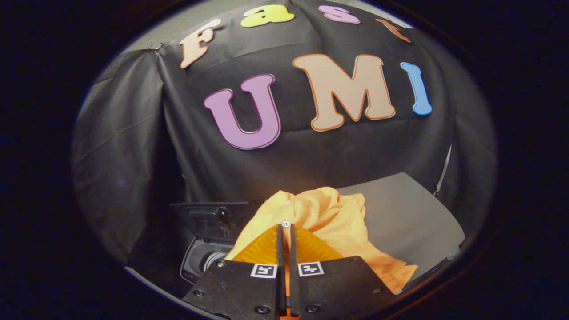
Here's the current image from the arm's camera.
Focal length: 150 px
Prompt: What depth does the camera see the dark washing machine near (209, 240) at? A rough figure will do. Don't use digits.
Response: four hundred fifty millimetres

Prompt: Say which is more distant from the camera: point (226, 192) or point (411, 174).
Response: point (226, 192)

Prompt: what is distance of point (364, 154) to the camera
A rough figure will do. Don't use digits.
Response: five hundred three millimetres

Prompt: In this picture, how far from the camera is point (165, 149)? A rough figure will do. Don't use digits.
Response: four hundred sixty-six millimetres

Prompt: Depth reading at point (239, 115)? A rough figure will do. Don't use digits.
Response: four hundred ninety-nine millimetres

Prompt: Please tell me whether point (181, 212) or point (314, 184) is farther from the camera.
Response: point (314, 184)

